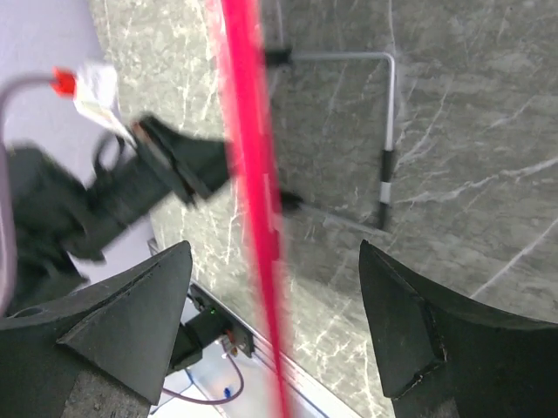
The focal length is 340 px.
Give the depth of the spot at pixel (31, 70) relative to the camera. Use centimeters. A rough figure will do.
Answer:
58 centimeters
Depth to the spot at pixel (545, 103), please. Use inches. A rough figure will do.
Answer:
8 inches
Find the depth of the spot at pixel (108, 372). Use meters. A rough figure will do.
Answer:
0.08 meters
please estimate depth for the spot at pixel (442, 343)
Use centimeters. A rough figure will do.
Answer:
7 centimeters
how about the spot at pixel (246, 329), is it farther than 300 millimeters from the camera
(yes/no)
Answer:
yes
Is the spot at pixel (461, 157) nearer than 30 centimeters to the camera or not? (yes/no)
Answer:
yes
